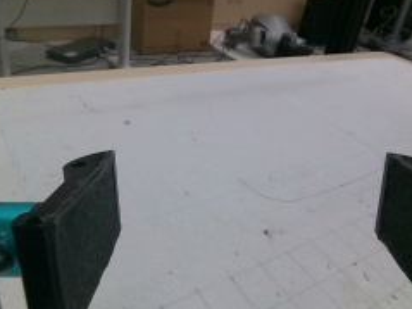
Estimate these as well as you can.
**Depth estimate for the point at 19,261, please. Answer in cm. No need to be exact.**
The point at 19,261 sits about 7 cm away.

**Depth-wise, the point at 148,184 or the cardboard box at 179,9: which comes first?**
The point at 148,184 is closest.

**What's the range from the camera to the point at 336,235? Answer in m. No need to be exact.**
Estimated at 0.23 m.

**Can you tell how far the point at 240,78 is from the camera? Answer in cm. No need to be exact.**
44 cm or so.

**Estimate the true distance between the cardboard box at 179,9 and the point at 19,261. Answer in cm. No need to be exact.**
242 cm

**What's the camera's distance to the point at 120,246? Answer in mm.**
The point at 120,246 sits about 198 mm away.

